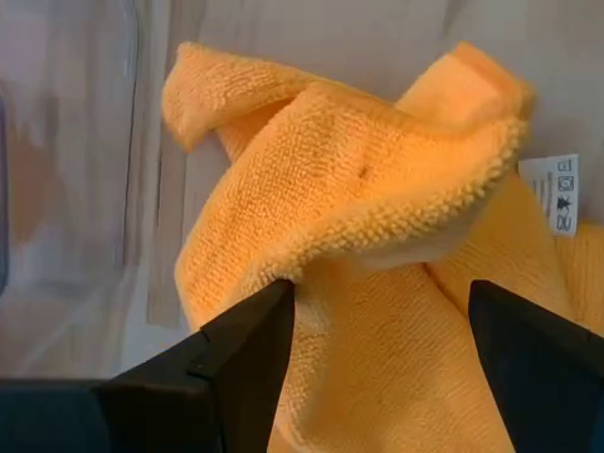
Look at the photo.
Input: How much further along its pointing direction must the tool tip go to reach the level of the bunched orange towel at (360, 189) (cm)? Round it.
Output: ~2 cm
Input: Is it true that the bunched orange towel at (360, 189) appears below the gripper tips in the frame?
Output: no
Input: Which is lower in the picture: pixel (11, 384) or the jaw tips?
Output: pixel (11, 384)
